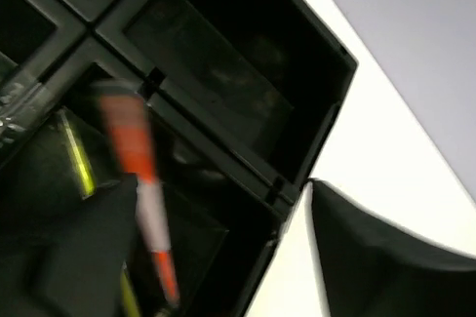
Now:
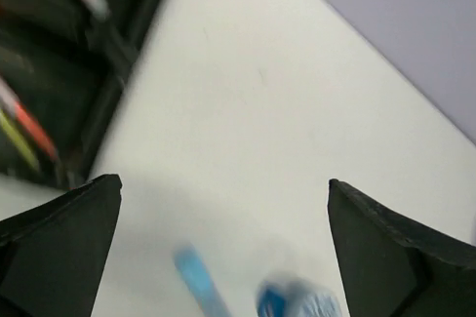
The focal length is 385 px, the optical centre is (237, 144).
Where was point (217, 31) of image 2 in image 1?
[349, 189]
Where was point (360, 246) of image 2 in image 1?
on the gripper
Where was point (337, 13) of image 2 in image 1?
[452, 177]
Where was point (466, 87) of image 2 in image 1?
out of view
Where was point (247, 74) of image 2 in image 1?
hidden
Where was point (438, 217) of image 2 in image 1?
out of view
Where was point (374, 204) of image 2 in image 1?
on the gripper
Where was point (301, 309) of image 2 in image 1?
out of view
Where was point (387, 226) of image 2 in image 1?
on the gripper
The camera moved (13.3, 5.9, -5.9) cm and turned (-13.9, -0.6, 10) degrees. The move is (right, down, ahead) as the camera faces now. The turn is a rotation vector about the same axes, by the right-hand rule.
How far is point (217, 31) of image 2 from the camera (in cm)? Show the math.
Same point in image 1: (349, 189)
Lens distortion: small
With the camera's turn undone = (349, 189) rotated by (13.9, 0.6, -10) degrees = (352, 75)
Shift in x = 352 - 217 = 135 px
Pixels from centre = 352 - 237 = 115 px
Depth = (focal length · move right - pixels from centre · move ahead) / shift = (385 · 13.3 - 115 · (-5.9)) / 135 = (5120.5 - (-678.5)) / 135 = 5799 / 135 = 43.0 cm
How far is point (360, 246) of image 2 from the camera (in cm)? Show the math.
Same point in image 1: it moves with the camera, so can't triangulate
Estimated depth ≈ 10.9 cm
